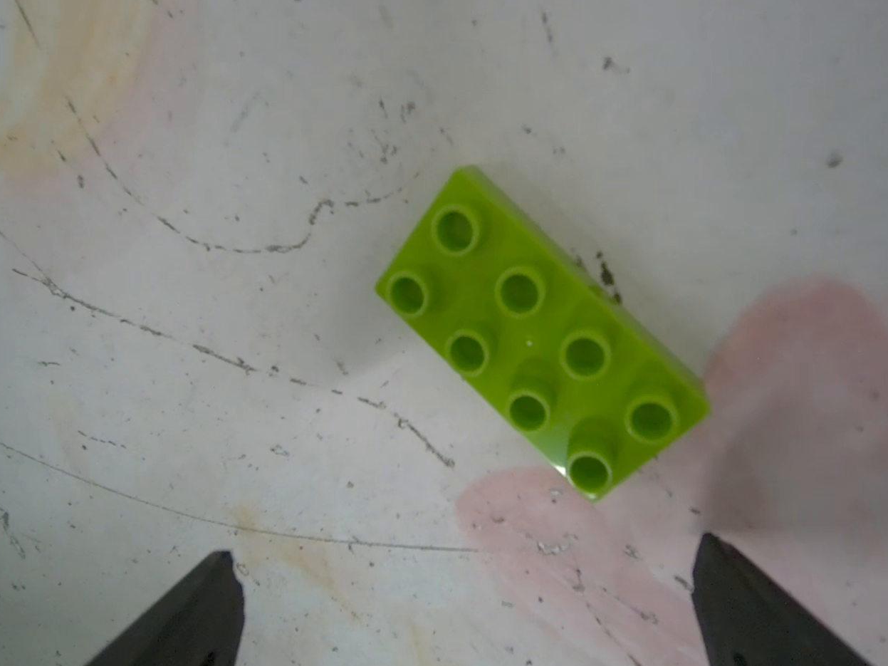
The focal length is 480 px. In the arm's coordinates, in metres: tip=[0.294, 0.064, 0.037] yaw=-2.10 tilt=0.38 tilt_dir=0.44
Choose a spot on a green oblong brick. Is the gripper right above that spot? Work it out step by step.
Green oblong brick: at (542, 335)
Spot straight below the gripper: (500, 494)
Offset right in the image ~ 0.011 m
Offset up in the image ~ 0.045 m
Image right, in the arm's axes = (cos(yaw), sin(yaw)) = (cos(-2.10), sin(-2.10)) = (-0.505, -0.863)
Image up, in the arm's axes = (-sin(yaw), cos(yaw)) = (0.863, -0.505)
Move = offset right * image right + offset up * image up = 0.011 * (-0.505, -0.863) + 0.045 * (0.863, -0.505) = (0.033, -0.032) m
Target = tip + move = (0.294, 0.064) + (0.033, -0.032) = (0.327, 0.032) m
Length of the move = sqrt(0.033**2 + (-0.032)**2) = 0.046 m
Lined up (within 0.02 m)? 0.046 >= 0.02, so no
